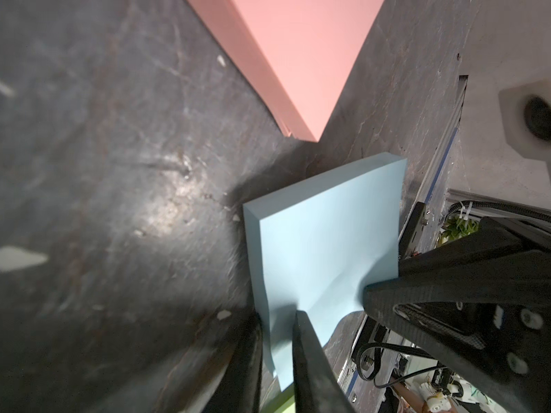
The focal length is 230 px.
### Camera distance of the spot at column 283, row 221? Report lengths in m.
0.070 m

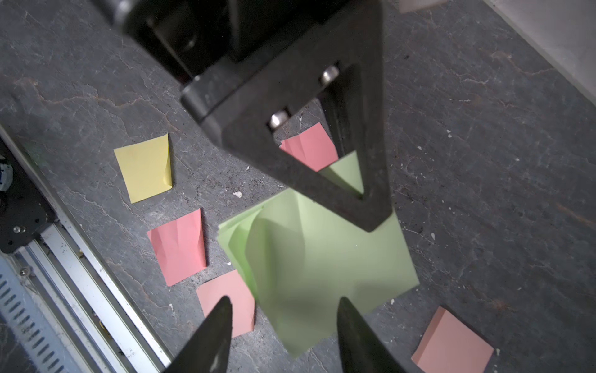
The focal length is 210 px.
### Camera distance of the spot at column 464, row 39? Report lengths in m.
0.348 m

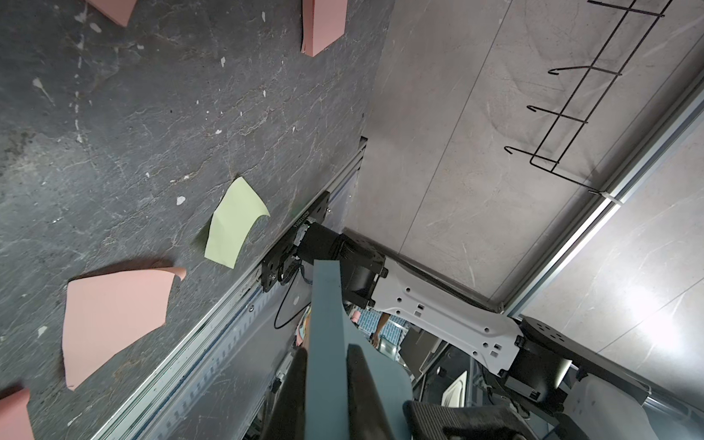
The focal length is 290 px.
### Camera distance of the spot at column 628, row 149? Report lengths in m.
0.530 m

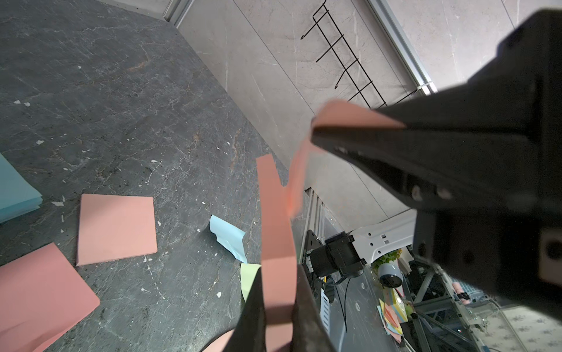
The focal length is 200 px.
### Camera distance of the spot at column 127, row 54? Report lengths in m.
0.401 m

